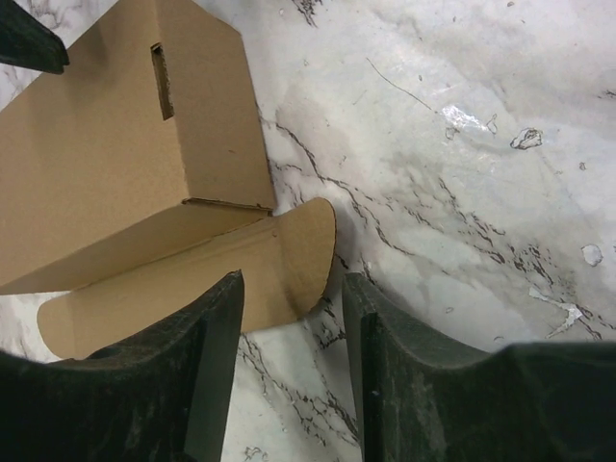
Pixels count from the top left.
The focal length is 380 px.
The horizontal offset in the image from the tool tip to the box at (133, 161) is 6 centimeters to the left.
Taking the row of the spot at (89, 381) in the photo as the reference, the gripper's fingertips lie above it.
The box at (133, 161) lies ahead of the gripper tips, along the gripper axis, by 3 centimeters.
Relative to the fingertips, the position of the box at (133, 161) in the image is higher.
